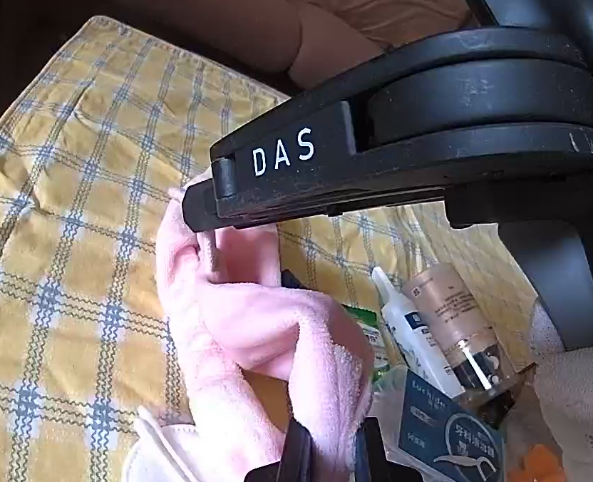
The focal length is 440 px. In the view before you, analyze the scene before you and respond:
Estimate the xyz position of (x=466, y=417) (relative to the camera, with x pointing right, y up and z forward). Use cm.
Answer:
(9.2, -9.3, 21.1)

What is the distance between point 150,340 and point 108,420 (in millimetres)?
42

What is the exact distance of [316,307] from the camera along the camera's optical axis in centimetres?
13.1

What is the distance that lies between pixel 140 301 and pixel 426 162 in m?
0.157

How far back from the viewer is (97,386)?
14.7 cm

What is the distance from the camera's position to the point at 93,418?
0.451 ft

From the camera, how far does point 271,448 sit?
0.133 m

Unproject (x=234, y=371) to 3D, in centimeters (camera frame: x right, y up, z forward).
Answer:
(-2.3, -4.6, 15.3)

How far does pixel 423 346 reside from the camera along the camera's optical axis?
0.856 feet

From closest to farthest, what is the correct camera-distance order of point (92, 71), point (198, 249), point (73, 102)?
1. point (198, 249)
2. point (73, 102)
3. point (92, 71)

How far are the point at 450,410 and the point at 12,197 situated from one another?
24.4 cm

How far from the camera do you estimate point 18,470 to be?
0.353ft

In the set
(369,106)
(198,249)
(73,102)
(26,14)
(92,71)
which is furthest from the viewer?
(26,14)

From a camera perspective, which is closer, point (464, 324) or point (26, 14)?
point (464, 324)

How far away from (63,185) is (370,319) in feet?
0.639

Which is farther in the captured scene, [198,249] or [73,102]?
[73,102]

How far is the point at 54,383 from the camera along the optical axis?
5.41 inches

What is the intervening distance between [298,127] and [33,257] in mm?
145

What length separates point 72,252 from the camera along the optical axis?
0.180 meters

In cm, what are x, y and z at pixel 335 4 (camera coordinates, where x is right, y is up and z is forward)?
(10.4, 74.3, 122.8)

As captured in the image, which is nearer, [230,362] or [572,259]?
[572,259]

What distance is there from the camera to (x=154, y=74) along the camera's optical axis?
33.5 cm

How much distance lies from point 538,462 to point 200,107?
0.359m
